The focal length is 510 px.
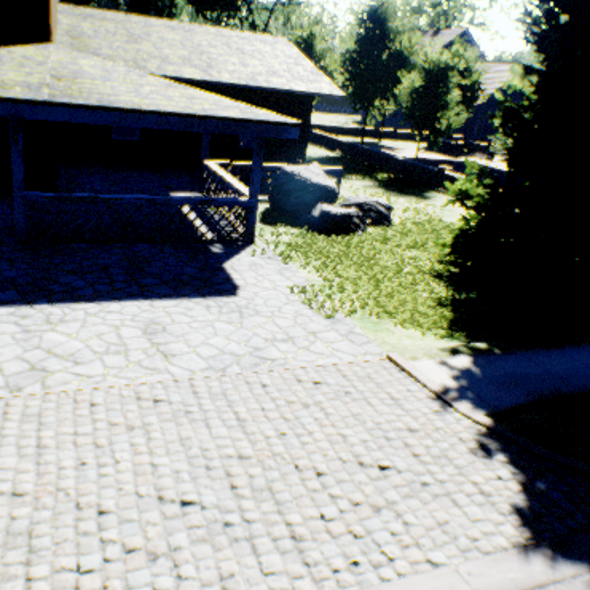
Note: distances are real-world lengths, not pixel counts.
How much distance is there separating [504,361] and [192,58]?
16682mm

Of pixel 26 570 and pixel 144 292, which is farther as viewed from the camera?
pixel 144 292

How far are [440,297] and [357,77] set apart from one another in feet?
73.3

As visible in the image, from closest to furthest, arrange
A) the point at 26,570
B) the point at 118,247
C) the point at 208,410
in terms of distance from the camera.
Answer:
1. the point at 26,570
2. the point at 208,410
3. the point at 118,247

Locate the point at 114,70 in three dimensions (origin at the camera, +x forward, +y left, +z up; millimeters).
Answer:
(11506, 4262, 5283)

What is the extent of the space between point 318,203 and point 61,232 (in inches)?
283

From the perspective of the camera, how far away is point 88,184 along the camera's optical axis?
621 inches

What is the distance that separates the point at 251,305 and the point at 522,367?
4.46 meters

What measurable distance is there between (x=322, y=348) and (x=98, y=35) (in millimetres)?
17129

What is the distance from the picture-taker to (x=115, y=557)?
4.15 meters

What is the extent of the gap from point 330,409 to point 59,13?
21.0 m

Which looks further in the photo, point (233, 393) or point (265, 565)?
point (233, 393)

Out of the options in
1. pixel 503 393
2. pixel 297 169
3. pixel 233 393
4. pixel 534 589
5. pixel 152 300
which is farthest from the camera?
pixel 297 169

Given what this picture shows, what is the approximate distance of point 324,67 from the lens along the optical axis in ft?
117

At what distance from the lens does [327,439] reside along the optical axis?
589 cm

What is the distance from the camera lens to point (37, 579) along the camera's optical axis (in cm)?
388

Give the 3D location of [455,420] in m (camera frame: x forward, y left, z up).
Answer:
(6.60, -1.99, -1.55)

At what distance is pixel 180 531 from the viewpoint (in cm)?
447

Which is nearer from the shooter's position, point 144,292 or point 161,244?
point 144,292

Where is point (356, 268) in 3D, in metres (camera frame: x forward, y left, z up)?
(11.48, -1.35, 0.62)

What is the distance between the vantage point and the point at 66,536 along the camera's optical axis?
4234 millimetres

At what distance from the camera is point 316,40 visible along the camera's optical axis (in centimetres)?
3571

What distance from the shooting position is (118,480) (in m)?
4.87
